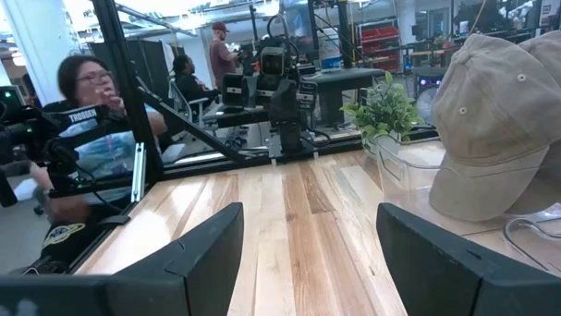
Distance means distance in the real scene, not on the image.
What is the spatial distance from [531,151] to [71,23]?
498.2cm

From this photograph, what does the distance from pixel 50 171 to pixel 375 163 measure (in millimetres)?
807

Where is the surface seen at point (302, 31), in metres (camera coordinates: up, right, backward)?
(0.606, 0.106, -1.446)

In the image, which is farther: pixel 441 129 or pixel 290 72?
pixel 290 72

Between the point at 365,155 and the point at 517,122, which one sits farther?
the point at 365,155

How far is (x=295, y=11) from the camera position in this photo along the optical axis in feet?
4.631

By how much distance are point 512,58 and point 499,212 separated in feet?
0.631

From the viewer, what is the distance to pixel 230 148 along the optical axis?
2.511ft

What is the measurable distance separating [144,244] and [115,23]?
1.605ft

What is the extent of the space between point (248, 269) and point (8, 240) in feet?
10.239

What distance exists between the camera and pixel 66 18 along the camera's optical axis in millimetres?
3847

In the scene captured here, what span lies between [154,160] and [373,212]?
557 mm

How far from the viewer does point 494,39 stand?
1.186 feet

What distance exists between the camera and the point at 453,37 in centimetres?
428.8

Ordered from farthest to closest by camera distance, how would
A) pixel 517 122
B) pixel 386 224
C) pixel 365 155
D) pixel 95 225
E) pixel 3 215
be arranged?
pixel 3 215 → pixel 365 155 → pixel 95 225 → pixel 517 122 → pixel 386 224

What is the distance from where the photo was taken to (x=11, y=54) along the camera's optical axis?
12.192ft

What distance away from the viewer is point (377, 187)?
1.814 feet

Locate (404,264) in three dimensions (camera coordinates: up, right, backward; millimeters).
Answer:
(-31, 36, -86)

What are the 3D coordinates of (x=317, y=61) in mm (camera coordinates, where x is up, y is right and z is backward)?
(500, 191, -1558)

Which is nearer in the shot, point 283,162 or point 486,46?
point 486,46

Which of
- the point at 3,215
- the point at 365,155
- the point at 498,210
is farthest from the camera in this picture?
the point at 3,215

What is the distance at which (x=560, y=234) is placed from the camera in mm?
358

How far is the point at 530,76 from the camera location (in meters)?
0.324
